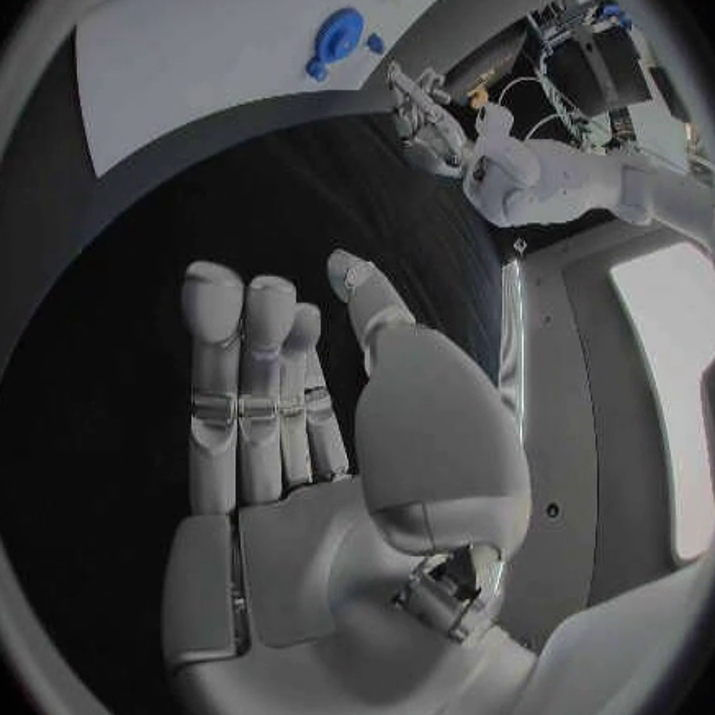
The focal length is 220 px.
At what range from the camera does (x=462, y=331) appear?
1259 millimetres

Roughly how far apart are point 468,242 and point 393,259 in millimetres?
1007

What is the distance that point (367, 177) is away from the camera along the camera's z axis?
75.7 centimetres

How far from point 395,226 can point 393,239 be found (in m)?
0.056

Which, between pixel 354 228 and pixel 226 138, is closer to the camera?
pixel 226 138

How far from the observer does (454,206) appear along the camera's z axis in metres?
1.323

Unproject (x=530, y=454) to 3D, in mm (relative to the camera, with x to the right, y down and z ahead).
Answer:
(1218, 547, 1221)

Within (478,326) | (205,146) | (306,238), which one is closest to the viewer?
(205,146)

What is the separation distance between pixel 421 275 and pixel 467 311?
554mm

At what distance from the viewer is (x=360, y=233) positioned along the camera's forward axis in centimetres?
72.4

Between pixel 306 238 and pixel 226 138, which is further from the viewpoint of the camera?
pixel 306 238

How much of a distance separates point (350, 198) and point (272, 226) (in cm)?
32.9

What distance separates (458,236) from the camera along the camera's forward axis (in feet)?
4.346

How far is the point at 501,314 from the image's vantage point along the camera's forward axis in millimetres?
1990

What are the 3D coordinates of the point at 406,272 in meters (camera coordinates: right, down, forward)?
(0.209, -0.288, 0.896)

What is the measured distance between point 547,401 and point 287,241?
1834 mm

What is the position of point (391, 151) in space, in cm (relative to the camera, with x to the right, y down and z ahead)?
(17.1, -79.2, 87.6)

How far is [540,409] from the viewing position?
1.300 m

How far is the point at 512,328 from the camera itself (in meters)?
1.835

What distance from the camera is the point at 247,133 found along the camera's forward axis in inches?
8.30

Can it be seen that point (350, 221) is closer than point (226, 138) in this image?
No

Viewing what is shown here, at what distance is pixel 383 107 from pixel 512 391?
1.799 m

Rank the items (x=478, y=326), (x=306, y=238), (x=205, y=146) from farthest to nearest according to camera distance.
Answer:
(x=478, y=326), (x=306, y=238), (x=205, y=146)
